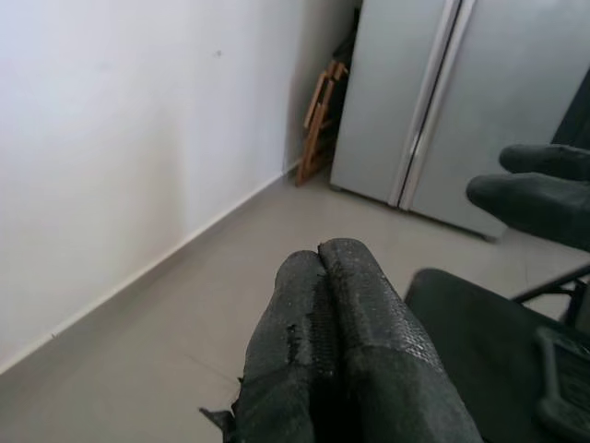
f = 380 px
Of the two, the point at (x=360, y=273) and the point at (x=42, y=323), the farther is the point at (x=42, y=323).
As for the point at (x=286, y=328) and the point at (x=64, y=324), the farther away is the point at (x=64, y=324).
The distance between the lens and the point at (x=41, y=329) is 860 mm.
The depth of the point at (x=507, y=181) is 172 mm.
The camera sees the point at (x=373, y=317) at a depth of 65 mm.
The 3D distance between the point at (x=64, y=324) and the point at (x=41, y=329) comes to 51 mm.
